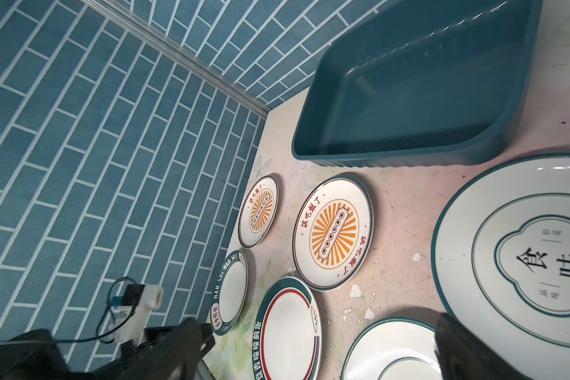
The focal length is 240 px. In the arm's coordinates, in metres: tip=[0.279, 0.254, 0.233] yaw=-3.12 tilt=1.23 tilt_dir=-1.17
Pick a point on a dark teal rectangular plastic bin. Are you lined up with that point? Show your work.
Dark teal rectangular plastic bin: at (417, 92)
Where the gripper would land if it went straight down: (486, 346)
Gap right in the image ≈ 0.029 m, after correcting for the viewing angle (in raw pixels, the point is left of the landing spot)
Gap up in the image ≈ 0.312 m
Image right, in the arm's axes = (cos(yaw), sin(yaw)) = (cos(-3.12), sin(-3.12)) = (-1.000, -0.022)
Image up, in the arm's axes = (-sin(yaw), cos(yaw)) = (0.022, -1.000)
Move = gap right × image right + gap up × image up = 0.029 × (-1.000, -0.022) + 0.312 × (0.022, -1.000) = (-0.022, -0.313) m
Target = tip + move = (0.279, 0.254) + (-0.022, -0.313) = (0.257, -0.059) m
Distance to move = √((-0.022)² + (-0.313)²) = 0.314 m
Lined up (within 0.02 m)? 0.314 ≥ 0.02, so no
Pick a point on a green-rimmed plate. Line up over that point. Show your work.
Green-rimmed plate: at (287, 327)
Where the gripper would land if it went straight down: (486, 346)
Gap right in the image ≈ -0.295 m
Gap up in the image ≈ 0.041 m
Image right, in the arm's axes = (cos(yaw), sin(yaw)) = (cos(-3.12), sin(-3.12)) = (-1.000, -0.022)
Image up, in the arm's axes = (-sin(yaw), cos(yaw)) = (0.022, -1.000)
Move = gap right × image right + gap up × image up = -0.295 × (-1.000, -0.022) + 0.041 × (0.022, -1.000) = (0.296, -0.035) m
Target = tip + move = (0.279, 0.254) + (0.296, -0.035) = (0.575, 0.219) m
Distance to move = √(0.296² + (-0.035)²) = 0.298 m
Lined up before moving (within 0.02 m)? 0.298 ≥ 0.02, so no
